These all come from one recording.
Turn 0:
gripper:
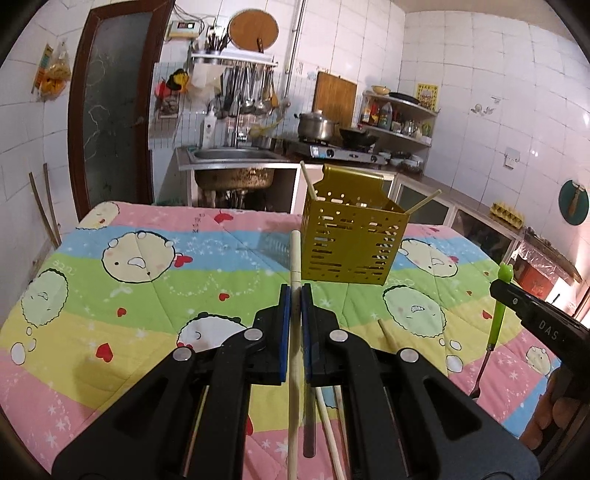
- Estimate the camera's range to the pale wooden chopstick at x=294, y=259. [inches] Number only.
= 5.7
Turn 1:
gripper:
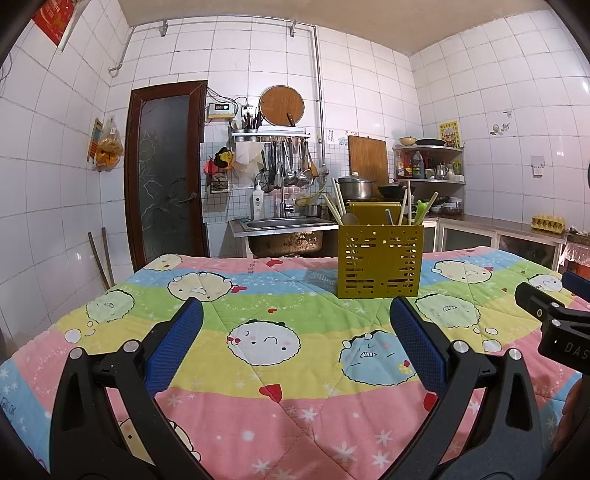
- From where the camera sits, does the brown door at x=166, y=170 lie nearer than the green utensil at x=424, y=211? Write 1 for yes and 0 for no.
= 0
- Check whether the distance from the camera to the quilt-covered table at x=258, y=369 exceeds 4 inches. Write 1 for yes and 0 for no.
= 1
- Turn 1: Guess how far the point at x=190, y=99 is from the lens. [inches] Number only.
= 54.9
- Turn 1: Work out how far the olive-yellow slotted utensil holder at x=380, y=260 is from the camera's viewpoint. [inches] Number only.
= 14.4
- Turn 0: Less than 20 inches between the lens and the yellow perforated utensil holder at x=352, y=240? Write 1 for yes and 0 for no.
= 1
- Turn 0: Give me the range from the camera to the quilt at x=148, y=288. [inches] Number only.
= 10.4
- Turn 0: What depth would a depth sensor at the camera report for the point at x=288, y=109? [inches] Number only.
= 60.1
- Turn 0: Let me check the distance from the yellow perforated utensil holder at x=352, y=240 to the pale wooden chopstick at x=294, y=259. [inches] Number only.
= 7.8
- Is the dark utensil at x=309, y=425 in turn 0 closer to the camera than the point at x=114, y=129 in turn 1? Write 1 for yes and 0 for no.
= 1
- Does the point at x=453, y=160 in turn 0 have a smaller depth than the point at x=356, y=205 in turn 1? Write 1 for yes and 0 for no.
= 0
